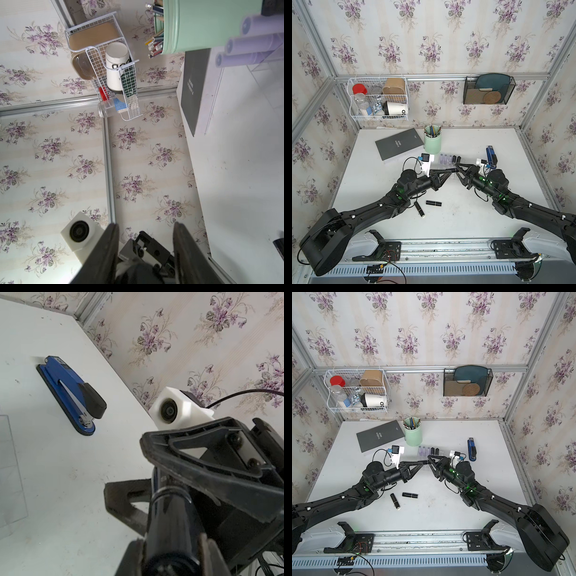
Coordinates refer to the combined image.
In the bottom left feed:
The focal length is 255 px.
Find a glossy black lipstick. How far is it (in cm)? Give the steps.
Pixel: (166, 530)
Endpoints: (145, 538), (198, 541)
Size in pixels = √((198 - 145)² + (541 - 538)²) = 53 px
True size ≈ 1.7 cm
Depth = focal length · true size / size in pixels = 255 · 1.7 / 53 = 8.2 cm
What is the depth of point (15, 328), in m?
0.505
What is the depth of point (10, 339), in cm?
47.6
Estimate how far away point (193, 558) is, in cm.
7.6
